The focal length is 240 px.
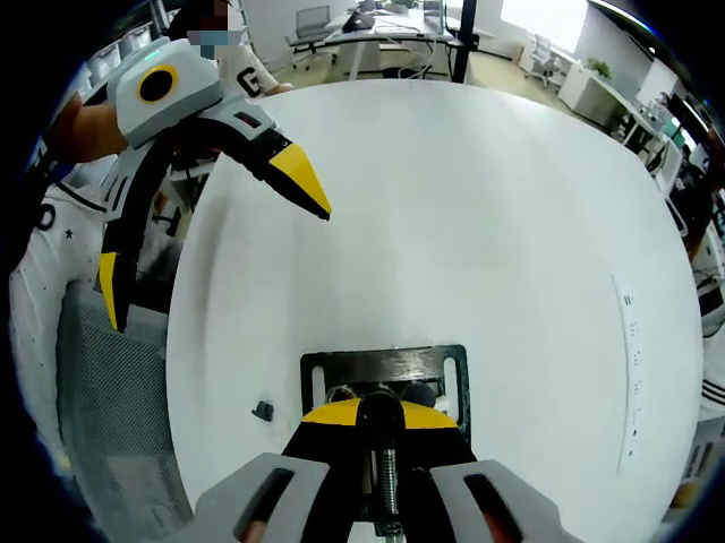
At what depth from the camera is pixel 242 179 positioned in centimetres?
27.3

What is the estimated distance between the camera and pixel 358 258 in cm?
22.6

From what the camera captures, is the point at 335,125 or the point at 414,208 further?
the point at 335,125

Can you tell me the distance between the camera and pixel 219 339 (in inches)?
8.00

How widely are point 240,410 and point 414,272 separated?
212 mm

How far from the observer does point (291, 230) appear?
240mm

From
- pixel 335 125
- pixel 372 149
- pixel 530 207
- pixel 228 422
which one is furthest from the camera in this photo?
pixel 335 125

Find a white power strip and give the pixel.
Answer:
(629, 373)

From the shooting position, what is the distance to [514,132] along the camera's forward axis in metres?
0.297

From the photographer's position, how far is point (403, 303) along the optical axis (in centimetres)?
21.0

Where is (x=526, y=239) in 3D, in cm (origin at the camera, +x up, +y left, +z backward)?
(5.3, -17.2, -22.8)

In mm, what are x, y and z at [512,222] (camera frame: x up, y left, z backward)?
(74, -160, -236)

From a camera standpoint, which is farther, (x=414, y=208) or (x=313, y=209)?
(x=414, y=208)

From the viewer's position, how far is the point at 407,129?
0.292 m

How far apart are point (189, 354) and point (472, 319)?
29.3cm

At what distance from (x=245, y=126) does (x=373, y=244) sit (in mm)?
156

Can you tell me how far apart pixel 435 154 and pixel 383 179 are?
8.6 centimetres

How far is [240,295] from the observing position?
21.7 cm

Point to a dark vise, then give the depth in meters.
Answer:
[385, 368], 0.148 meters
